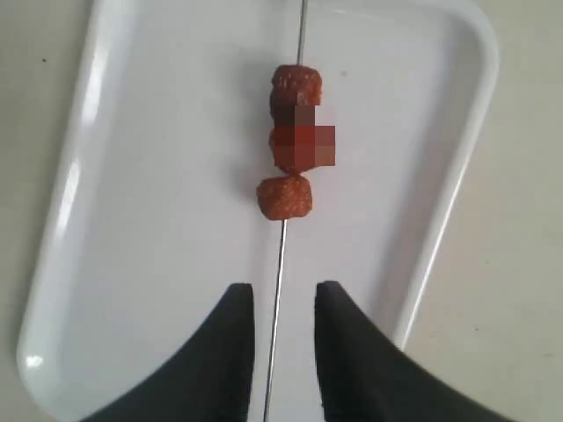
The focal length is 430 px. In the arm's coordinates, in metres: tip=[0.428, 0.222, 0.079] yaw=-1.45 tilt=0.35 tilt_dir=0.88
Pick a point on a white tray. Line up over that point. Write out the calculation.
White tray: at (157, 224)
Where the gripper would land: (326, 244)
Gap right in the picture: about -0.091 m
Gap up in the picture: about 0.004 m
Picture right, in the arm's axes = (cos(yaw), sin(yaw)) = (cos(-1.45), sin(-1.45)) = (0.121, -0.993)
Picture up, in the arm's axes = (-sin(yaw), cos(yaw)) = (0.993, 0.121)
Move = gap right * picture right + gap up * picture up = -0.091 * (0.121, -0.993) + 0.004 * (0.993, 0.121) = (-0.007, 0.091) m
Target = tip + move = (0.428, 0.222) + (-0.007, 0.091) = (0.421, 0.313) m
Length of the move = sqrt((-0.007)^2 + 0.091^2) = 0.091 m
Lined up already (within 0.02 m)? 0.091 >= 0.02, so no
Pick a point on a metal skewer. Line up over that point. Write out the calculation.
Metal skewer: at (273, 351)
Where the gripper would land: (326, 244)
Gap right in the picture: about -0.025 m
Gap up in the picture: about -0.056 m
Picture right, in the arm's axes = (cos(yaw), sin(yaw)) = (cos(-1.45), sin(-1.45)) = (0.121, -0.993)
Picture up, in the arm's axes = (-sin(yaw), cos(yaw)) = (0.993, 0.121)
Move = gap right * picture right + gap up * picture up = -0.025 * (0.121, -0.993) + (-0.056) * (0.993, 0.121) = (-0.059, 0.018) m
Target = tip + move = (0.428, 0.222) + (-0.059, 0.018) = (0.369, 0.240) m
Length of the move = sqrt((-0.059)^2 + 0.018^2) = 0.062 m
Lined up already (within 0.02 m)? 0.062 >= 0.02, so no
